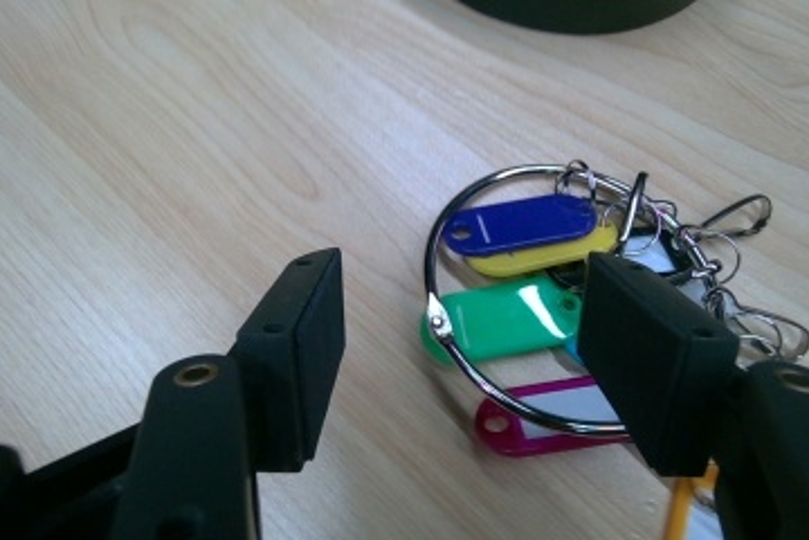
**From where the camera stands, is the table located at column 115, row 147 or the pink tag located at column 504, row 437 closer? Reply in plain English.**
The pink tag, by the look of it.

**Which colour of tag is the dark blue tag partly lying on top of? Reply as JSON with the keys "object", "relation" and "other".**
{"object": "dark blue tag", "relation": "on top of", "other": "yellow tag"}

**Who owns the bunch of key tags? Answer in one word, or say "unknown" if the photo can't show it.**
Unknown

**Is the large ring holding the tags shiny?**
Yes, the large ring is shiny.

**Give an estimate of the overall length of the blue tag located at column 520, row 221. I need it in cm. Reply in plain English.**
4.7 centimetres or so.

